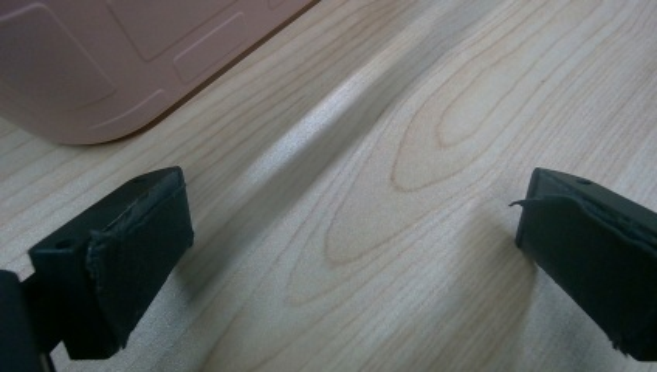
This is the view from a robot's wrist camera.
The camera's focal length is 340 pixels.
Query: Which of the spot at pixel x=371, y=95 and the spot at pixel x=422, y=323 is at the front, depth-wise?
Result: spot at pixel x=422, y=323
Query: Tell me if the spot at pixel x=380, y=340 is nearer to the camera than 20 centimetres.
Result: Yes
Query: what is distance between the spot at pixel x=422, y=323 and the spot at pixel x=371, y=95
Give it in cm. Round it. Leave out the unit.
Result: 8
